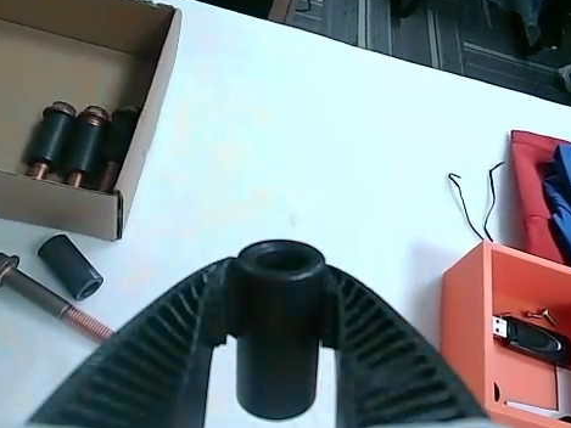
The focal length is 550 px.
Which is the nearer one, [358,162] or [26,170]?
[26,170]

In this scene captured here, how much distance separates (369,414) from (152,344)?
0.140 ft

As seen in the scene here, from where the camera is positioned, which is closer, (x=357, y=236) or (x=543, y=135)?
(x=357, y=236)

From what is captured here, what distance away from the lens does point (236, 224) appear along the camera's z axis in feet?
1.136

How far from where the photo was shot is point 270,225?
0.352 meters

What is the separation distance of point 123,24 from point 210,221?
15.1cm

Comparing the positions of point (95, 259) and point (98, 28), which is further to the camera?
point (98, 28)

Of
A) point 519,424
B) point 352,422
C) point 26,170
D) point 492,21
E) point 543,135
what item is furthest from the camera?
point 492,21

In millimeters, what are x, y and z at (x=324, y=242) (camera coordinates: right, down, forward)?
(25, 19, 355)

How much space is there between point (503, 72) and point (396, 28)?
32.8 centimetres

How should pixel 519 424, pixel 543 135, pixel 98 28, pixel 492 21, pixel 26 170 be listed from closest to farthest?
pixel 519 424, pixel 26 170, pixel 98 28, pixel 543 135, pixel 492 21

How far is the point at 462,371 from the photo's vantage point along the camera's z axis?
0.303 metres

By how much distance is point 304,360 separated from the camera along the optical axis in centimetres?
13.7

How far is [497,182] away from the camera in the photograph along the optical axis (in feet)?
1.374

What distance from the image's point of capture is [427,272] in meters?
0.362

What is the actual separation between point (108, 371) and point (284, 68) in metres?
0.359

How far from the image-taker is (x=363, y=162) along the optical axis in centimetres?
39.8

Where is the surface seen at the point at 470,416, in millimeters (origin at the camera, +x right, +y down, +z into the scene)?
(29, 31, 85)

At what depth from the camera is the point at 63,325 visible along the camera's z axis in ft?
0.953

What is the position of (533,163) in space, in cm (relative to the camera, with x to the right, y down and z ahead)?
(19.5, -4.0, 42.7)

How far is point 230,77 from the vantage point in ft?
1.340

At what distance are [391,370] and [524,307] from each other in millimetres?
298

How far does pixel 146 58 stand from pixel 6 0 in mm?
95
